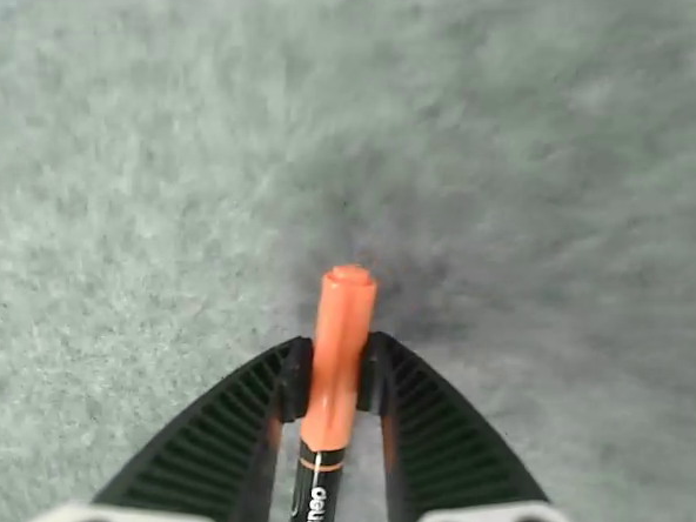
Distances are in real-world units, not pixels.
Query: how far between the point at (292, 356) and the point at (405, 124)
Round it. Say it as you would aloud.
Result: six centimetres
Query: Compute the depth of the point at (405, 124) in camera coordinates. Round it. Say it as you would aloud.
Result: twelve centimetres
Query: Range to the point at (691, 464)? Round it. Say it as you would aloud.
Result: twelve centimetres
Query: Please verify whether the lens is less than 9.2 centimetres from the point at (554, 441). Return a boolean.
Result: false
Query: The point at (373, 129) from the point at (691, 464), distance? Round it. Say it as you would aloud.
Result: ten centimetres
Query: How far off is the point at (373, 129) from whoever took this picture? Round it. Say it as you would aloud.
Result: twelve centimetres
